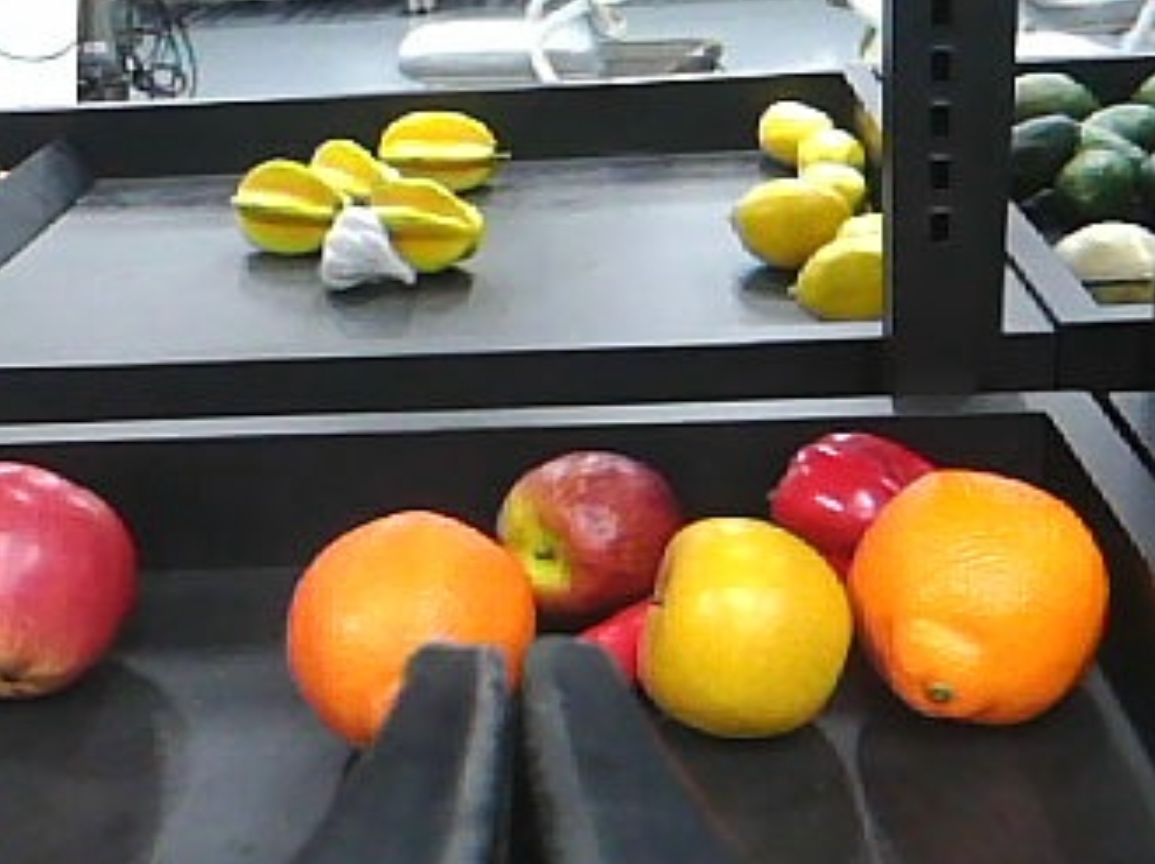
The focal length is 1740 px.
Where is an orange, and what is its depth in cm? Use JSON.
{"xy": [411, 582], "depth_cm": 62.2}
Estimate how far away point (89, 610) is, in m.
0.694
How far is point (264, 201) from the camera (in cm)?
129.5
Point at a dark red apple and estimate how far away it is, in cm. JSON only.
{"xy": [19, 568], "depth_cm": 67.8}
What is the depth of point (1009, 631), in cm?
61.5
